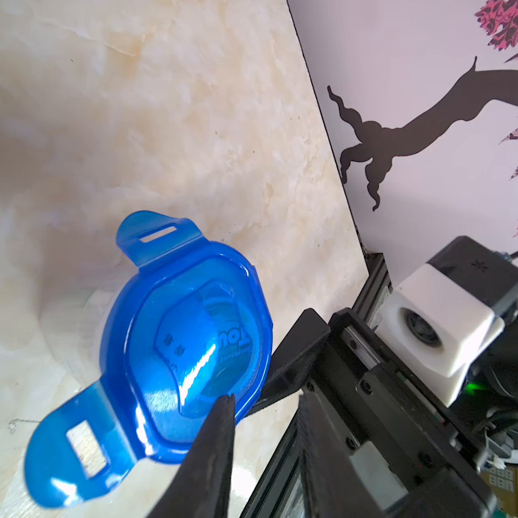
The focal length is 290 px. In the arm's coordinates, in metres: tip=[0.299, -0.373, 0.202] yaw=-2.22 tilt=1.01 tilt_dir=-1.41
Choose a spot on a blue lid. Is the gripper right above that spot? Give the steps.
Blue lid: pixel (186, 349)
Going straight down, the gripper lands at: (194, 390)
Offset right in the picture: about -0.006 m
Offset up in the picture: about 0.016 m
Picture right, in the arm's axes = (cos(yaw), sin(yaw)) = (cos(-2.22), sin(-2.22)) = (-0.605, -0.797)
Picture up, in the arm's axes = (-sin(yaw), cos(yaw)) = (0.797, -0.605)
Move = offset right * picture right + offset up * picture up = -0.006 * (-0.605, -0.797) + 0.016 * (0.797, -0.605) = (0.016, -0.005) m
New position = tip + move = (0.299, -0.373) + (0.016, -0.005) = (0.315, -0.378) m
Distance to move = sqrt(0.016^2 + (-0.005)^2) = 0.017 m
Lined up (within 0.02 m)? 0.017 < 0.02, so yes
